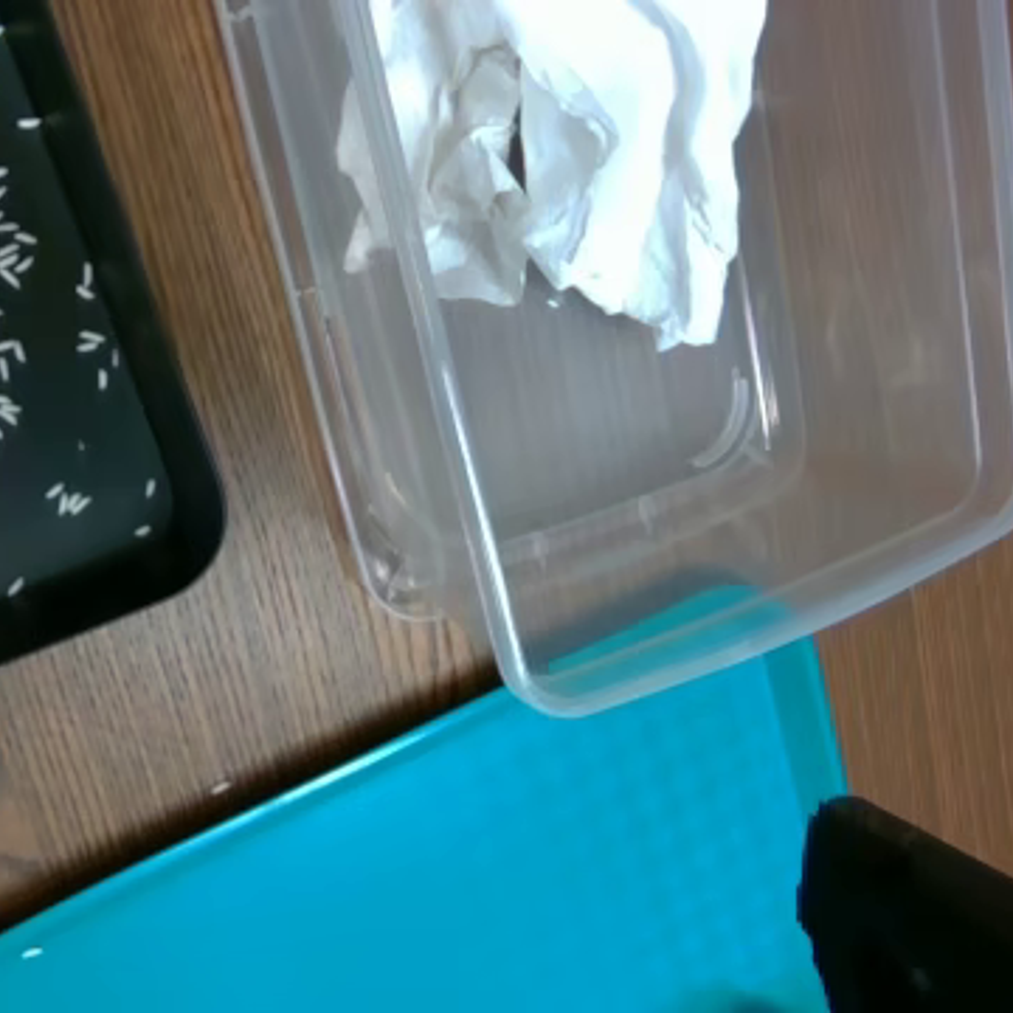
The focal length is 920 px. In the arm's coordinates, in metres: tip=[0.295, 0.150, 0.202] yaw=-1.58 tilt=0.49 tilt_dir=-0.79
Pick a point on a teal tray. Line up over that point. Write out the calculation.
Teal tray: pixel (541, 862)
Where the gripper would land: (137, 539)
Offset right in the image ~ 0.150 m
Offset up in the image ~ -0.133 m
Image right, in the arm's axes = (cos(yaw), sin(yaw)) = (cos(-1.58), sin(-1.58)) = (-0.009, -1.000)
Image up, in the arm's axes = (-sin(yaw), cos(yaw)) = (1.000, -0.009)
Move = offset right * image right + offset up * image up = 0.150 * (-0.009, -1.000) + (-0.133) * (1.000, -0.009) = (-0.134, -0.149) m
New position = tip + move = (0.295, 0.150) + (-0.134, -0.149) = (0.161, 0.001) m
Distance to move = sqrt((-0.134)**2 + (-0.149)**2) = 0.200 m
Lined up already (within 0.02 m)? 0.200 >= 0.02, so no
